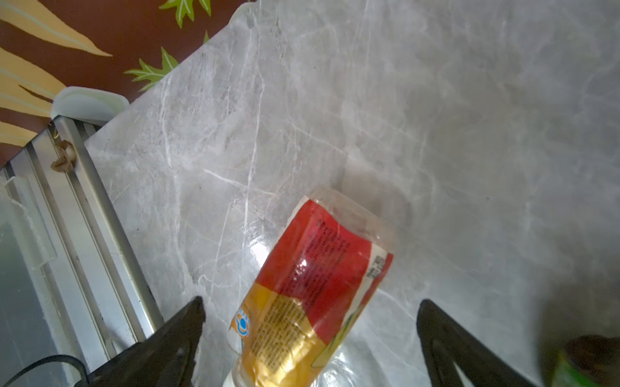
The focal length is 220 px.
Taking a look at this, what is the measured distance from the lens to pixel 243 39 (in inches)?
7.30

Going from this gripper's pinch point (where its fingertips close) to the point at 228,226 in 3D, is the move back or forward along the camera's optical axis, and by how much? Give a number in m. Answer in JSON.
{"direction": "forward", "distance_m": 0.081}

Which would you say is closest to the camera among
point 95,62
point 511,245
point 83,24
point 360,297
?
point 360,297

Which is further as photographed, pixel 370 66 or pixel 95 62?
pixel 95 62

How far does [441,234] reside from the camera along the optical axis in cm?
15.0

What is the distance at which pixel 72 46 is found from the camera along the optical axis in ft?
0.561

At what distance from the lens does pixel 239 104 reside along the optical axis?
18.1cm

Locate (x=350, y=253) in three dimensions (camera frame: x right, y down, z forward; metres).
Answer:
(0.020, 0.028, 0.103)

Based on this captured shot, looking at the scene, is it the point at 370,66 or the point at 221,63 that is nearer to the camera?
the point at 370,66

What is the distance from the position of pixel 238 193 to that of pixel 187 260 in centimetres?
6.7

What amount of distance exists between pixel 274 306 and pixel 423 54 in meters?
0.188

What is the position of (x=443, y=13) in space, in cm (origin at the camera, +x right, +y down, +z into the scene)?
(10.0, -12.4, 16.1)

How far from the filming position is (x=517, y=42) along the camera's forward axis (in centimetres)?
15.1

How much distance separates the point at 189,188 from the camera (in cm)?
18.3

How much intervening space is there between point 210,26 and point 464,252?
0.295 m

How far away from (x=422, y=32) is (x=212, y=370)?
0.290 metres

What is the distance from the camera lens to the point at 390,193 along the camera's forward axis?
6.21 inches

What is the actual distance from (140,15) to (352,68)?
181mm

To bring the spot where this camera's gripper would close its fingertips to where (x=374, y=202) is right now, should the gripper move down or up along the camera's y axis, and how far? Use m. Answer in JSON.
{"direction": "up", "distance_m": 0.043}

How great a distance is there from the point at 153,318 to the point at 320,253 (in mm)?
170

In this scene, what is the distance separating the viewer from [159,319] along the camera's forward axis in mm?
182

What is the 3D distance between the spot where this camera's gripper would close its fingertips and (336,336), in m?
0.026

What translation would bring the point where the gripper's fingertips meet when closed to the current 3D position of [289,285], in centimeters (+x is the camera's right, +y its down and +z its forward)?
(-0.9, -0.7, 1.4)

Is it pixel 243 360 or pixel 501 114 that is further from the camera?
pixel 501 114

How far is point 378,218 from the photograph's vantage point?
15.8 centimetres

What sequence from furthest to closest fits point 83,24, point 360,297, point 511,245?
point 83,24 → point 511,245 → point 360,297

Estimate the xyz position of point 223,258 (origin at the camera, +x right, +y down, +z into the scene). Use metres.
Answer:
(-0.069, 0.051, 0.174)
